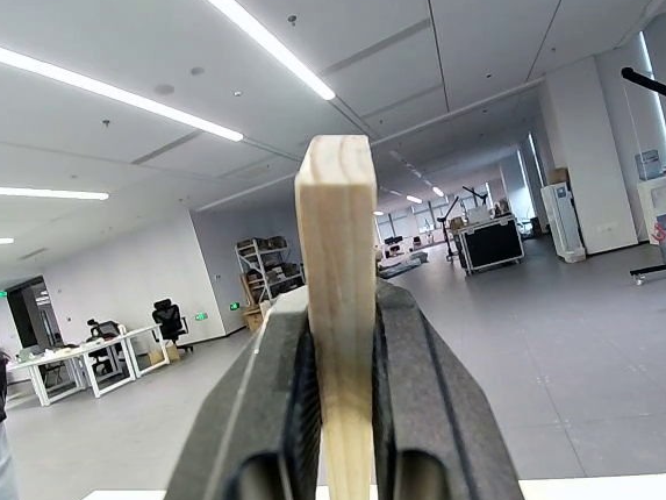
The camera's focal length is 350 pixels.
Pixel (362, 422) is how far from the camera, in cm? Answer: About 8.4 centimetres.
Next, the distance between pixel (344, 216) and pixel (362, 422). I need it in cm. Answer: About 5.2 centimetres.
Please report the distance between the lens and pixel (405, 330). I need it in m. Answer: About 0.072 metres.
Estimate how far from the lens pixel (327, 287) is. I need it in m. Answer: About 0.071 metres.
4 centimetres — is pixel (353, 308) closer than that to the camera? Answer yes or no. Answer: No.
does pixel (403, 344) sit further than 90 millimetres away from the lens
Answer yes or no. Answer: No.
